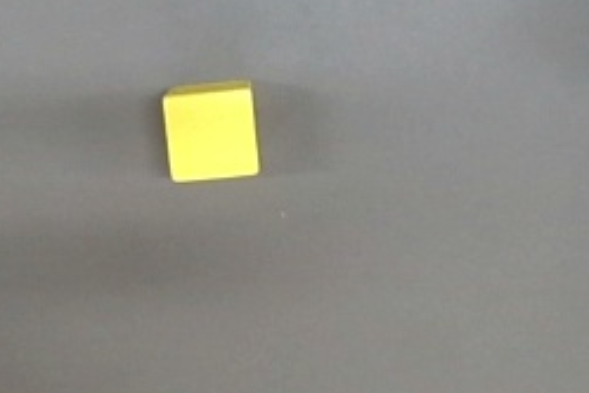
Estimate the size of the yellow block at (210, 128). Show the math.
True span ≈ 5.2 cm
Opposite edges: (207, 86), (215, 178)
Apparent span = sqrt((215 - 207)^2 + (178 - 86)^2) = 92 px
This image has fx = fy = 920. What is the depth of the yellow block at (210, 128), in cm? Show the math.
Depth = focal length * true span / apparent span = 920 * 5.2 / 92 = 52.0 cm
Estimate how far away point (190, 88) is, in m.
0.54
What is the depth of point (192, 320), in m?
0.58
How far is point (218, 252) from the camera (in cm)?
57.1
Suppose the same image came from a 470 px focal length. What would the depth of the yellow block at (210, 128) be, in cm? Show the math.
Depth = focal length * true span / apparent span = 470 * 5.2 / 92 = 26.6 cm
